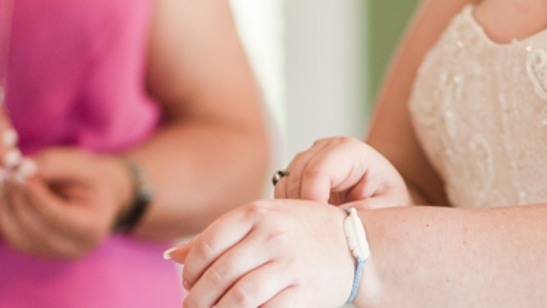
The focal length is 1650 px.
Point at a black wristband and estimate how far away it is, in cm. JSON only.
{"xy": [137, 201], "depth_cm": 149.1}
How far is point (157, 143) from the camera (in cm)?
154.2
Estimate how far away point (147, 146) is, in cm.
153.9
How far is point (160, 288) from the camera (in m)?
1.580
